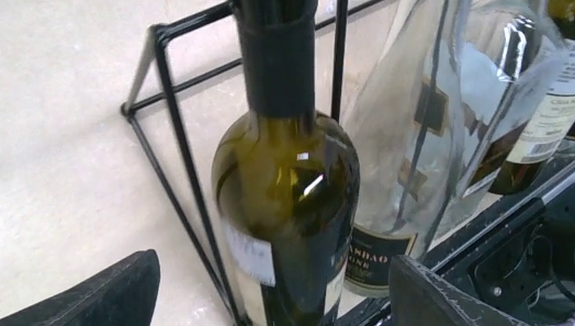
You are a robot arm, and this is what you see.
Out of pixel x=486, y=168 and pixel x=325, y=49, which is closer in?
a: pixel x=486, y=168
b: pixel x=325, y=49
a: pixel x=486, y=168

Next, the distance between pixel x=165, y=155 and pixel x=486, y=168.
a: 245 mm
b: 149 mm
a: 245 mm

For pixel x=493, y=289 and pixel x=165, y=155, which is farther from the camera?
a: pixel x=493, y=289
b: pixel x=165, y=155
a: pixel x=493, y=289

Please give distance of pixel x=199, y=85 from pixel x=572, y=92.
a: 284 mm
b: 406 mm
a: 284 mm

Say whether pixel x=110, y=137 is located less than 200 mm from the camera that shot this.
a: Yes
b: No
b: No

